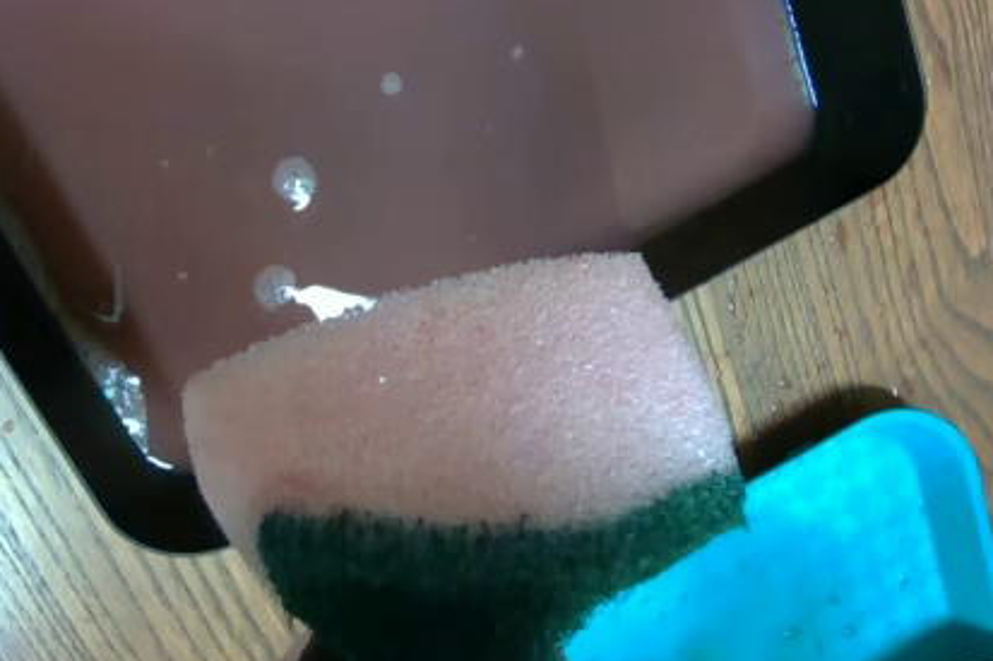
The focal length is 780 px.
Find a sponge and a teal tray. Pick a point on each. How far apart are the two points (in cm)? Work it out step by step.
Sponge: pixel (462, 445), depth ≈ 7.1 cm
Teal tray: pixel (837, 604), depth ≈ 32.0 cm
Difference in the image plane ≈ 20.0 cm
Depth difference = 32.0 - 7.1 = 24.9 cm
Straight-line distance = √(difference in the image plane² + depth difference²) = √(20.0² + 24.9²) = 31.9 cm
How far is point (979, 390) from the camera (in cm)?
32.3
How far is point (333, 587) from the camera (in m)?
0.070
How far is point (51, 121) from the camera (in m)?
0.212
